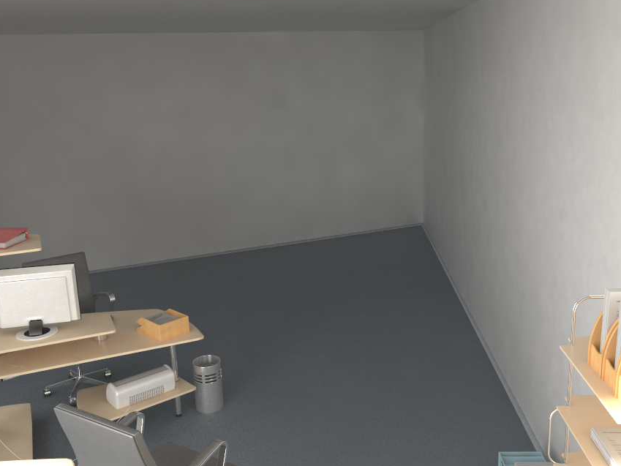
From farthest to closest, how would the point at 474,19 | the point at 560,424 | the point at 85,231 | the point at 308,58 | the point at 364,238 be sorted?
1. the point at 364,238
2. the point at 308,58
3. the point at 85,231
4. the point at 474,19
5. the point at 560,424

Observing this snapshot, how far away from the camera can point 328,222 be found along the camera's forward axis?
31.8 feet

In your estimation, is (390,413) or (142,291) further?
(142,291)

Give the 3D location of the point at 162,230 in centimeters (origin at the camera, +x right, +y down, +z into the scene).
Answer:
(-199, -3, 870)

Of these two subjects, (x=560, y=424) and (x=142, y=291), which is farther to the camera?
(x=142, y=291)

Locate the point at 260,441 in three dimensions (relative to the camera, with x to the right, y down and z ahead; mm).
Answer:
(-336, 1409, 4405)

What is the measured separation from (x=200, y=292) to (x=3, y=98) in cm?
327

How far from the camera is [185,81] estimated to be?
332 inches

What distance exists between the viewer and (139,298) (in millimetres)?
7360

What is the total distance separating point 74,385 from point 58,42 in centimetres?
441

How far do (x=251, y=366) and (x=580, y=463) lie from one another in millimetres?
3384

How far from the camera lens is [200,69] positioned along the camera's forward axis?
27.8 feet

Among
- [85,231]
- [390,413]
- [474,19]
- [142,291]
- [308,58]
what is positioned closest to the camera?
[390,413]

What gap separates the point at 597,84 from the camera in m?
3.08

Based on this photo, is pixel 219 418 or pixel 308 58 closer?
pixel 219 418

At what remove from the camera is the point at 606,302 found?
216 cm

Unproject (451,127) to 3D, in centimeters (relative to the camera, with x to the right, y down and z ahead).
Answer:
(160, -119, 735)

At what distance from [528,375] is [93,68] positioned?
621 centimetres

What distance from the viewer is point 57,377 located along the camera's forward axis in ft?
18.0

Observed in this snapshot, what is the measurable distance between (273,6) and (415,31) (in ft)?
15.0

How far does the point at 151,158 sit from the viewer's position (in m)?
8.45

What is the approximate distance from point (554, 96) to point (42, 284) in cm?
326

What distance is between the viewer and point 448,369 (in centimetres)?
536
